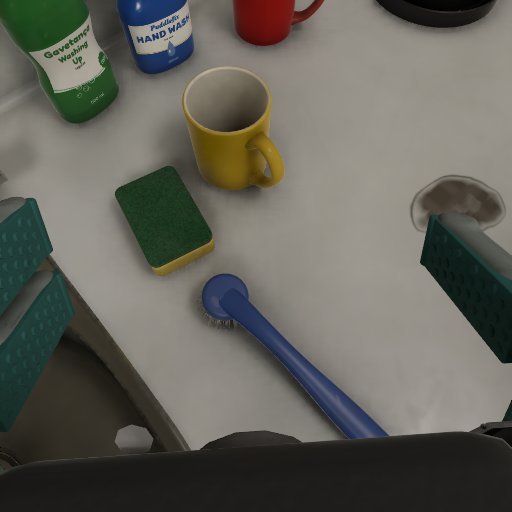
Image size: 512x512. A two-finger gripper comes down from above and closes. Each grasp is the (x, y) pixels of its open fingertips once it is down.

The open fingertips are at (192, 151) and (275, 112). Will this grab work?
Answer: Yes

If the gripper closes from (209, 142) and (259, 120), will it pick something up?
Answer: No

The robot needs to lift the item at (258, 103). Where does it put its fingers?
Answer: [[180, 127], [275, 127]]

